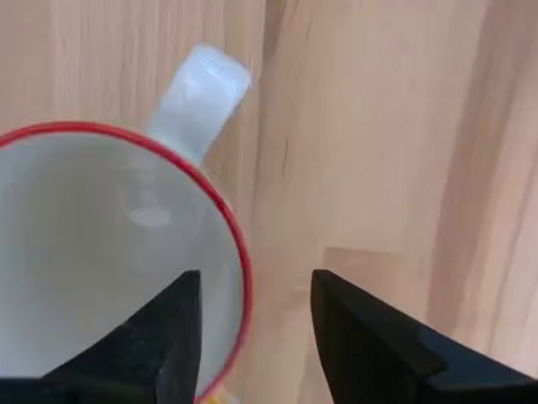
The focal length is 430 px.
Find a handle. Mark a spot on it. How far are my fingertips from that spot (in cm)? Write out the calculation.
Where the fingertips would meet: at (260, 284), depth ≈ 10.9 cm
Handle: at (196, 92), depth ≈ 10.9 cm
Forward = object depth - fingertip depth = 10.9 - 10.9 = 0.0 cm
Right of the fingertips ≈ -1.6 cm
Down from the fingertips ≈ -4.8 cm
Straight-line distance = √(forward² + right² + down²) = √(0.0² + (-1.6)² + (-4.8)²) = 5.1 cm
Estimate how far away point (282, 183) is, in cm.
25.3
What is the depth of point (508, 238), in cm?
26.3
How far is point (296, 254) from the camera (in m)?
0.264
